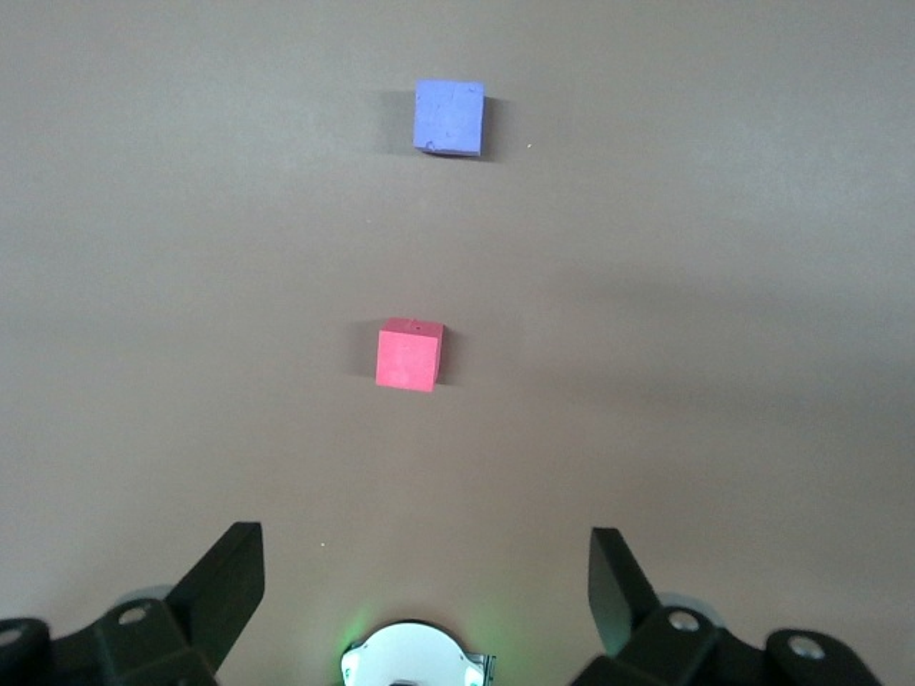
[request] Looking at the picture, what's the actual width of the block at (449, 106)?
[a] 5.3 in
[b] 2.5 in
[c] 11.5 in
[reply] b
